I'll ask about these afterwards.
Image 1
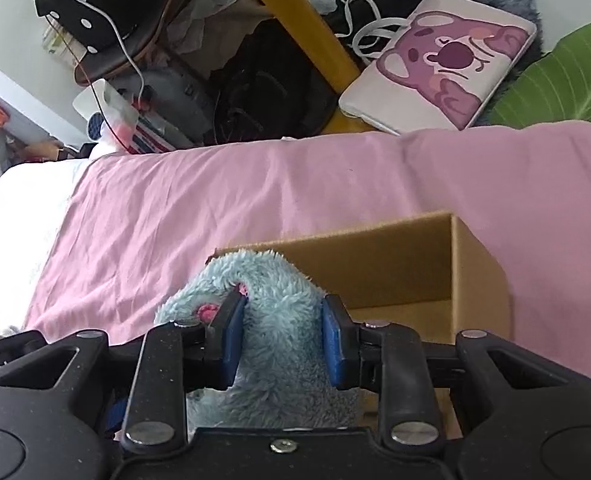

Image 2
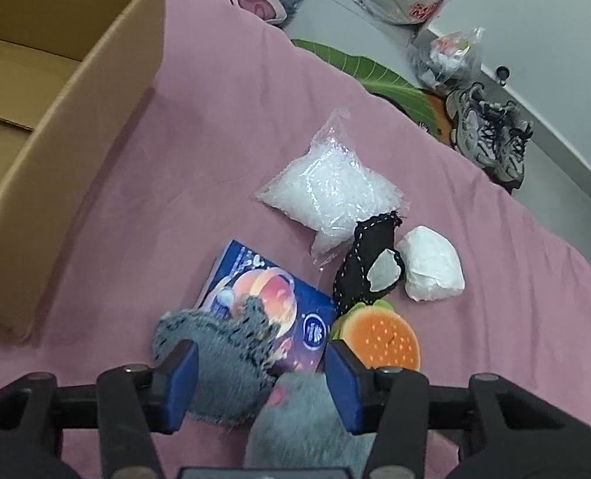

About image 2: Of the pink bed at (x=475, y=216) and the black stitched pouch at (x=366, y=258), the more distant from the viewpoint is the pink bed.
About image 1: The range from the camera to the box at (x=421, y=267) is 22 cm.
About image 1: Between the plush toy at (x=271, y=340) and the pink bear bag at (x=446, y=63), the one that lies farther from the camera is the pink bear bag.
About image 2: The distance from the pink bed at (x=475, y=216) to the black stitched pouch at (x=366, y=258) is 13 cm.
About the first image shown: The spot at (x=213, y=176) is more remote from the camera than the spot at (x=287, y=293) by 29 cm.
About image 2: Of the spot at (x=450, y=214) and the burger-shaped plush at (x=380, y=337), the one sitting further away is the spot at (x=450, y=214).
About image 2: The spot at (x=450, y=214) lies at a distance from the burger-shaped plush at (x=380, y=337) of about 13 cm.
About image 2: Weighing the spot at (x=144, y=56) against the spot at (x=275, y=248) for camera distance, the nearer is the spot at (x=144, y=56).
